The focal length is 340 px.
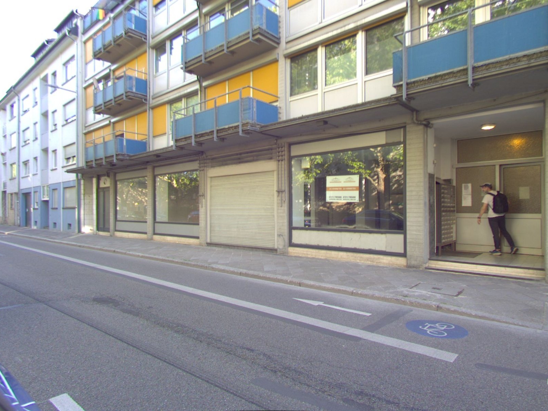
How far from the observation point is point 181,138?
38.4 feet

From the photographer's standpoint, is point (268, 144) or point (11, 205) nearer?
point (268, 144)

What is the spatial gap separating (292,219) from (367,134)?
3.29 meters

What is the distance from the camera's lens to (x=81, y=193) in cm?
2111

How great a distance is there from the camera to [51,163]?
25.1m

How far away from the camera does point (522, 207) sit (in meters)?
8.69

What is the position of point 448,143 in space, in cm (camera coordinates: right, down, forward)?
(486, -169, 957)

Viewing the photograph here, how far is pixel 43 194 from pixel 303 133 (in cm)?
2538

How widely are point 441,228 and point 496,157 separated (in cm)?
256

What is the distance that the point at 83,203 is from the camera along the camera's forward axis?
20922 millimetres

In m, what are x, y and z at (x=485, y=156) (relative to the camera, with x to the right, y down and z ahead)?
(5.65, -1.28, 9.20)

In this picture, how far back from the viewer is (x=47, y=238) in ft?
65.4

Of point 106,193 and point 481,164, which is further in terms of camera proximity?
point 106,193

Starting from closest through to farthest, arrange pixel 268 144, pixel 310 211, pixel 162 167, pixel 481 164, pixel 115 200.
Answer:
pixel 481 164, pixel 268 144, pixel 310 211, pixel 162 167, pixel 115 200

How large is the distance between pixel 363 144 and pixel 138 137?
11965mm

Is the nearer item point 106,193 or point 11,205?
point 106,193

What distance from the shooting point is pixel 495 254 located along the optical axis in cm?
857

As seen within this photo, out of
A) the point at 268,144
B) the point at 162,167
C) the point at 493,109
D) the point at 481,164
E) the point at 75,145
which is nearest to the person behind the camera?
the point at 493,109

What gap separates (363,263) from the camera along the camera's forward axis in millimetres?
8749

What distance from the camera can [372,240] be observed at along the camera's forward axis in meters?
8.71

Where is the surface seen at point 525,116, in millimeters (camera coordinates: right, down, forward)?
(5506, -1893, 7511)

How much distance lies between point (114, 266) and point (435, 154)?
904 centimetres

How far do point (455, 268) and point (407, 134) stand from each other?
10.2ft
